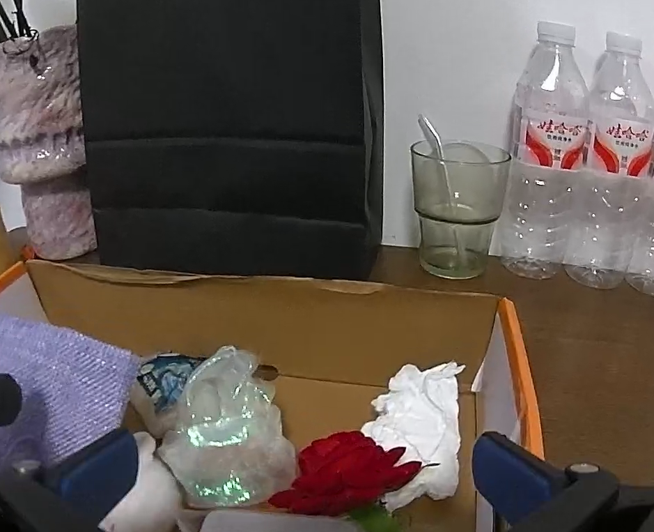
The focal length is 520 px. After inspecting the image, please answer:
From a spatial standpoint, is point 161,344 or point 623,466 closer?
point 623,466

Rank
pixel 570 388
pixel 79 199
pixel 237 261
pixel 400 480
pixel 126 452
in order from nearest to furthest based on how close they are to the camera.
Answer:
pixel 126 452 < pixel 400 480 < pixel 570 388 < pixel 237 261 < pixel 79 199

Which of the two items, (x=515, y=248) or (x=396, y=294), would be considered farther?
(x=515, y=248)

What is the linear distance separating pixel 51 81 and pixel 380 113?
1.007 ft

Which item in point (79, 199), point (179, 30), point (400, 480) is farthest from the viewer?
point (79, 199)

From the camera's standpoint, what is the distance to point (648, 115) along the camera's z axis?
364 millimetres

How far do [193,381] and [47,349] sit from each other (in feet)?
0.222

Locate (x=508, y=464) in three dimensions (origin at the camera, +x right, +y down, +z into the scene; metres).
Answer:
(0.043, 0.045, 0.110)

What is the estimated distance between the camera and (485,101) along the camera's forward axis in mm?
443

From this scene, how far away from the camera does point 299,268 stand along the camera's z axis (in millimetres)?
423

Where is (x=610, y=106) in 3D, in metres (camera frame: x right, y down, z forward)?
(0.234, -0.136, 0.370)

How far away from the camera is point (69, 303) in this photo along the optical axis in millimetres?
341

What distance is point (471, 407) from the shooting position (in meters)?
0.295

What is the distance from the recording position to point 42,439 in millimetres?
178

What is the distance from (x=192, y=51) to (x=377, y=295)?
0.790 ft

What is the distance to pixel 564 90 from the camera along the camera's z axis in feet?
1.238

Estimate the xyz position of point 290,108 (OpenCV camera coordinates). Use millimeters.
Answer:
(-26, -116, 369)

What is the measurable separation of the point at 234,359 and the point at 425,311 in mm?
116

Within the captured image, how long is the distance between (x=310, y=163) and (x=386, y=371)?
0.166 meters

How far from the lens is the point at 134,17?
1.211 feet

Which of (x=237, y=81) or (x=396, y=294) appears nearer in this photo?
(x=396, y=294)

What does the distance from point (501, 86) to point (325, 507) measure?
390 millimetres

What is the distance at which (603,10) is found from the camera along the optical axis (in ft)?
1.220
